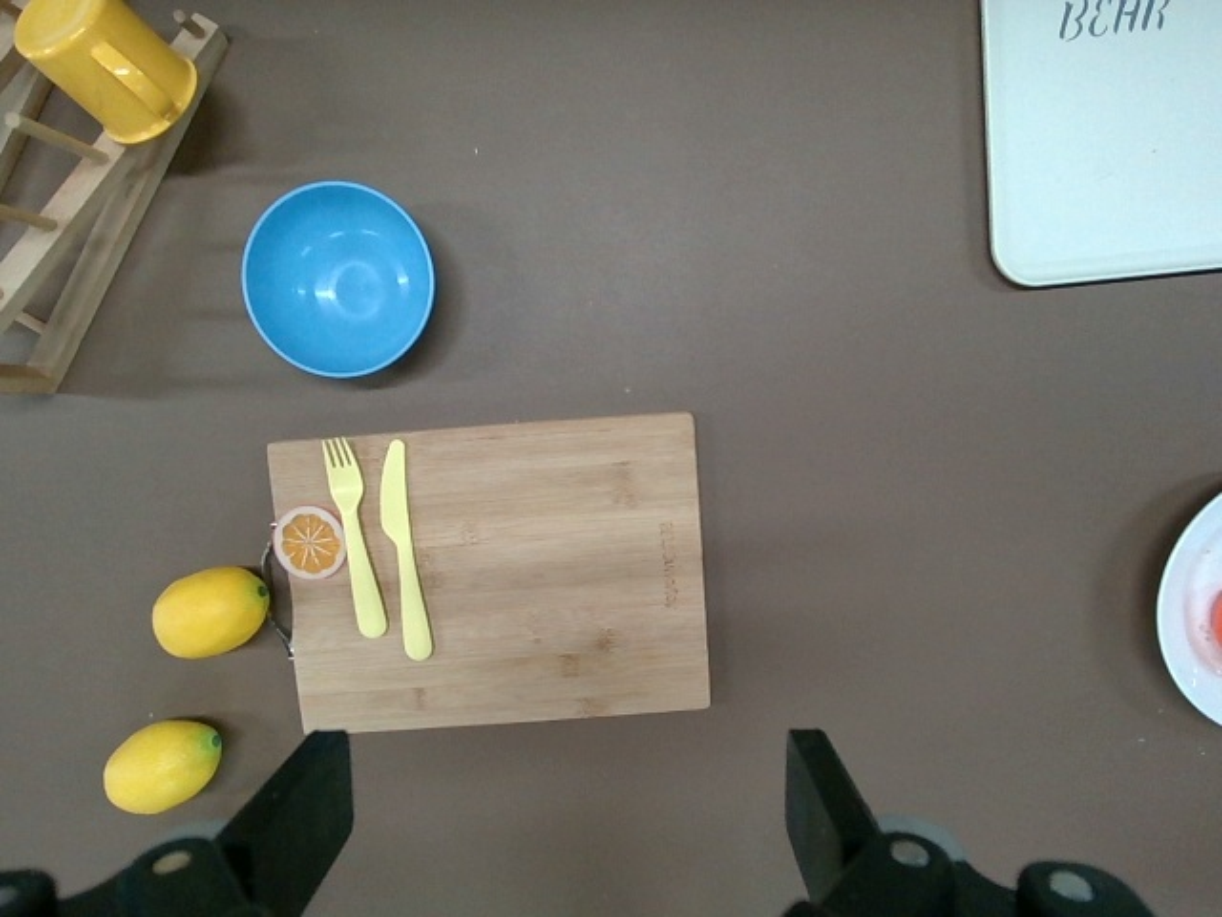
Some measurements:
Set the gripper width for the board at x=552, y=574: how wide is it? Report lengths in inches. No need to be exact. approx. 9 in
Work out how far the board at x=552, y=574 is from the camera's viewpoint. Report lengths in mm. approx. 578 mm
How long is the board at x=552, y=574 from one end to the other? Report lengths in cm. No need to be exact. approx. 34 cm
